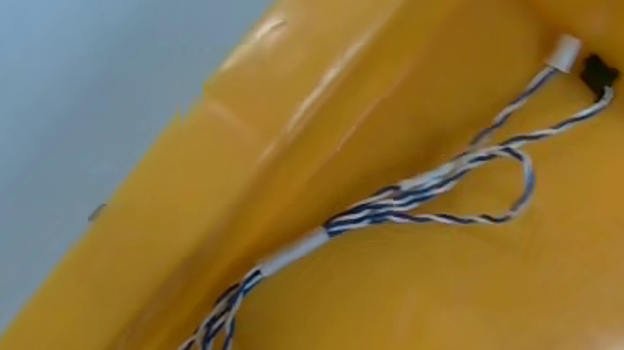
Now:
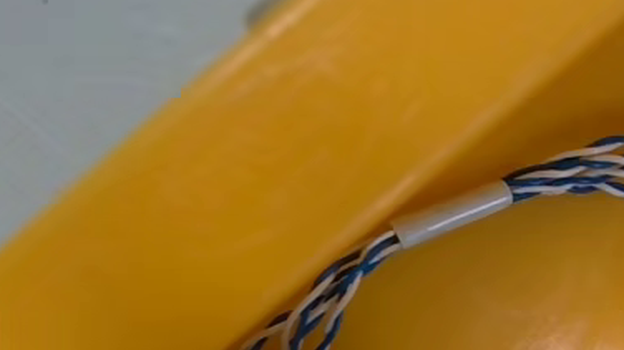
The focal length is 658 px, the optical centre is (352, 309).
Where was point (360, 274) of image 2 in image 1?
[241, 295]
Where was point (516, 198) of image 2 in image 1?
[331, 235]
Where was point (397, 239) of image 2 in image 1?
[260, 272]
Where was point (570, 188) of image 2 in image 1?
[368, 222]
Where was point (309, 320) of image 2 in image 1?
[213, 329]
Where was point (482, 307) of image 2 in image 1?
[326, 304]
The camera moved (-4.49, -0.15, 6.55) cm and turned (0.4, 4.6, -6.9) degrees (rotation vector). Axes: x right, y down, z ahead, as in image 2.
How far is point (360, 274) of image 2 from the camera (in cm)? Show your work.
In image 1: (241, 295)
Lens distortion: small
With the camera's turn undone = (241, 295) rotated by (-0.4, -4.6, 6.9) degrees = (188, 283)
Disparity in x = 188 − 360 = -172 px
Pixels from centre = 188 − 352 = -164 px
Depth = (focal length × move right − pixels from centre × move ahead) ÷ disparity = (658 × (-4.49) − (-164) × 6.55) ÷ (-172) = (-2954.42 − (-1074.2)) ÷ (-172) = -1880.22 ÷ (-172) = 10.9 cm
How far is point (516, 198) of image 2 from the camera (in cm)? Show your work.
In image 1: (331, 235)
Lens distortion: small
With the camera's turn undone = (331, 235) rotated by (-0.4, -4.6, 6.9) degrees = (287, 234)
Disparity in x = 287 − 516 = -229 px
Pixels from centre = 287 − 352 = -65 px
Depth = (focal length × move right − pixels from centre × move ahead) ÷ disparity = (658 × (-4.49) − (-65) × 6.55) ÷ (-229) = (-2954.42 − (-425.75)) ÷ (-229) = -2528.67 ÷ (-229) = 11.0 cm
